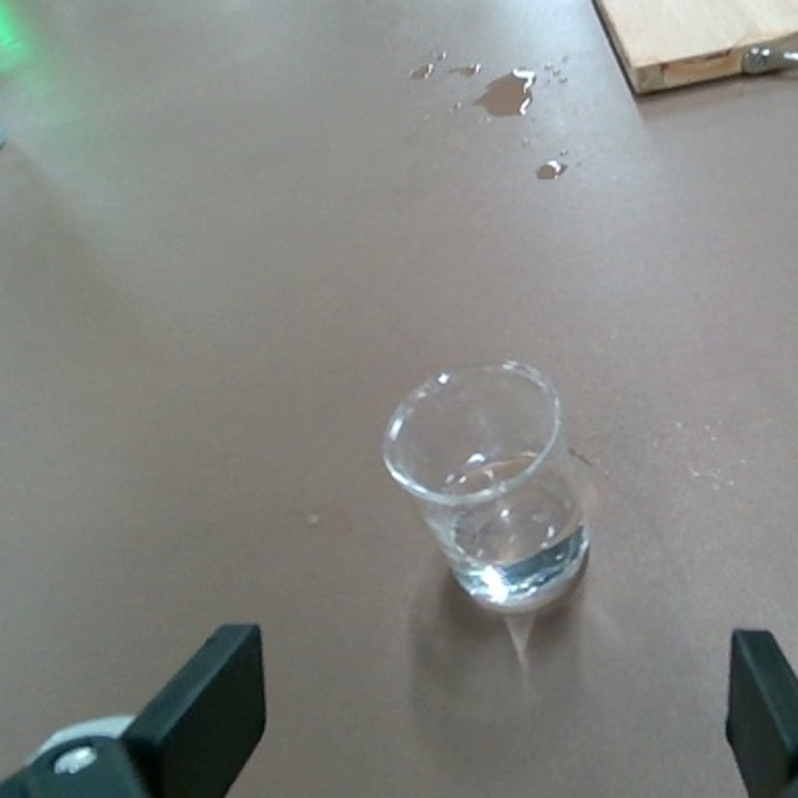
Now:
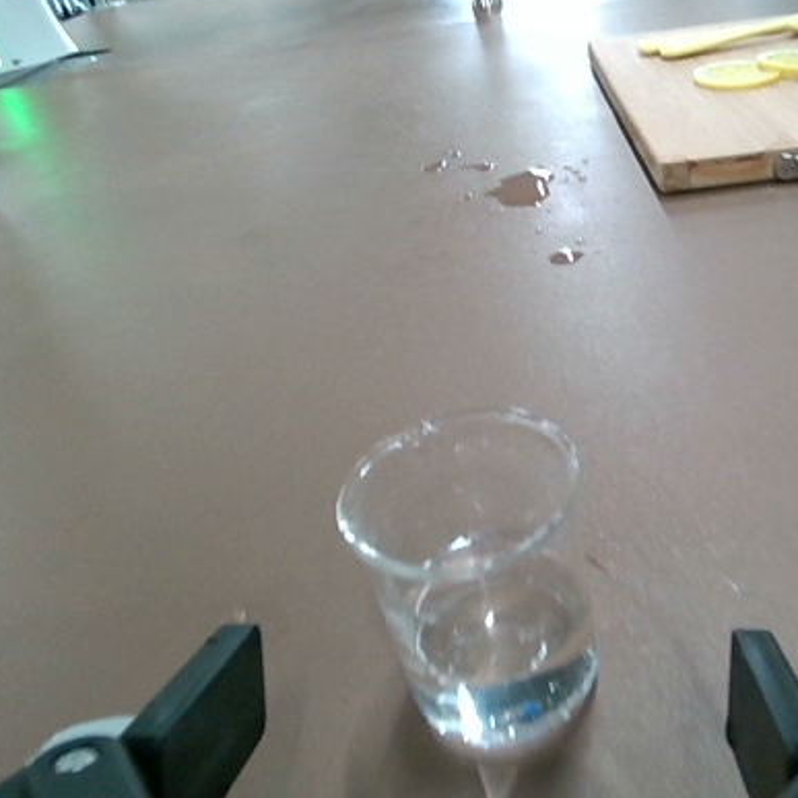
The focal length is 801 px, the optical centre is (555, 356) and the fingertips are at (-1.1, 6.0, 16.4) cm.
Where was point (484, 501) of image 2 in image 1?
[492, 426]
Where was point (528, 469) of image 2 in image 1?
[524, 405]
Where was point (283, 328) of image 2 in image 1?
[304, 259]
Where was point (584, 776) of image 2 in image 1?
[582, 620]
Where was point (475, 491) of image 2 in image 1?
[484, 419]
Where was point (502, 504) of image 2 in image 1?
[506, 428]
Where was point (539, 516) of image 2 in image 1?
[537, 439]
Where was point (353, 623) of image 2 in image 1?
[402, 518]
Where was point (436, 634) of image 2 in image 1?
[466, 533]
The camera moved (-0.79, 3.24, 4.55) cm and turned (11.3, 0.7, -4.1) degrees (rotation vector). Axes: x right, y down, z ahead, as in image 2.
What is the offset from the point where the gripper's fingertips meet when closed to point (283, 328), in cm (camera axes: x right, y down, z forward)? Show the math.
Same point in image 1: (304, 259)
Lens distortion: small
Corrected for the turn = (304, 259) rotated by (-11.3, -0.7, 4.1) degrees = (297, 399)
Disparity in y = 399 - 328 = 71 px
Pixels from centre = 399 - 356 = 43 px
Depth = (focal length * move down - pixels from centre * move ahead) / disparity = (801 * 3.24 - 43 * 4.55) / 71 = (2595.24 - 195.65) / 71 = 2399.59 / 71 = 33.8 cm
Right of the camera = (x - centre x) * depth / focal length = (283 - 555) * 33.8 / 801 = -11.5 cm
Down from the camera = (y - centre y) * depth / focal length = (328 - 356) * 33.8 / 801 = -1.2 cm
From the fingertips = (right, down, depth) - fingertips = (-11.5, -1.2, 33.8) - (-1.1, 6.0, 16.4) = (-10.4, -7.2, 17.4) cm
Between the fingers? no
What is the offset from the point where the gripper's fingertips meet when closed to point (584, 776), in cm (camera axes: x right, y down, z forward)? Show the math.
Same point in image 1: (582, 620)
Lens distortion: small
Corrected for the turn = (582, 620) rotated by (-11.3, -0.7, 4.1) degrees = (548, 811)
Disparity in x = 548 - 584 = -36 px
Pixels from centre = 548 - 555 = -7 px
Depth = (focal length * move right - pixels from centre * move ahead) / disparity = (801 * (-0.79) - (-7) * 4.55) / (-36) = (-632.79 - (-31.85)) / (-36) = -600.94 / (-36) = 16.7 cm
Right of the camera = (x - centre x) * depth / focal length = (584 - 555) * 16.7 / 801 = 0.6 cm
Down from the camera = (y - centre y) * depth / focal length = (776 - 356) * 16.7 / 801 = 8.8 cm
From the fingertips = (right, down, depth) - fingertips = (0.6, 8.8, 16.7) - (-1.1, 6.0, 16.4) = (1.7, 2.8, 0.3) cm
Between the fingers? no
